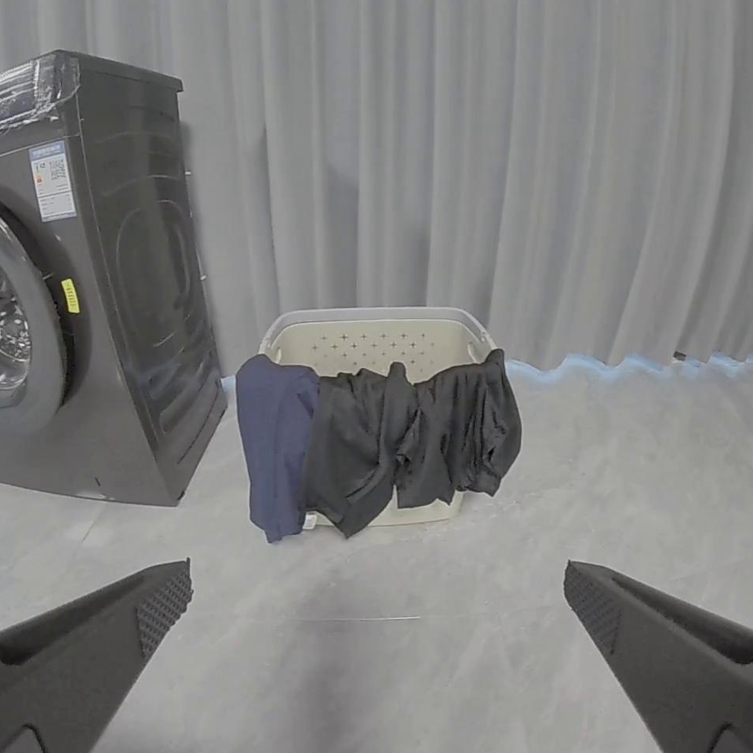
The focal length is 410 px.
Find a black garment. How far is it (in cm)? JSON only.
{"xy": [447, 434], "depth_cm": 58.8}
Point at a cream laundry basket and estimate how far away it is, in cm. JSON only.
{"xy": [332, 343], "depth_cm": 83.1}
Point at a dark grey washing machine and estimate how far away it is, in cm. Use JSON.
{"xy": [29, 205], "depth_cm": 48.0}
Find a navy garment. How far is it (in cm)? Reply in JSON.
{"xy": [274, 397], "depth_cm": 56.8}
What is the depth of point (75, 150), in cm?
46.1
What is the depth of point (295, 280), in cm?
112.2
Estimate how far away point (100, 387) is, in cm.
63.4
